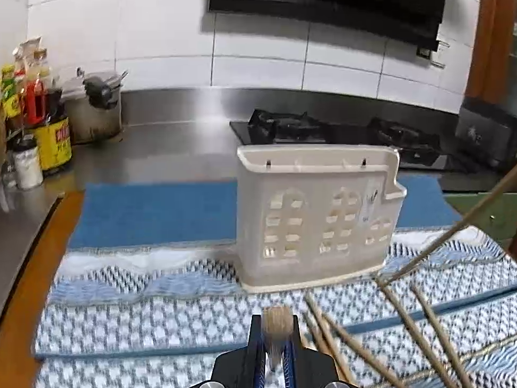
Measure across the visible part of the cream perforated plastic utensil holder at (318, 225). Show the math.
Actual span ≈ 16.2 cm
Edge pixels: (320, 144), (320, 285)
Span in the image = 285 - 144 = 141 px
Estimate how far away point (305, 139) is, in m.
0.90
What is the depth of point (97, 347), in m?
0.27
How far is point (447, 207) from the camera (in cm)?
58.8
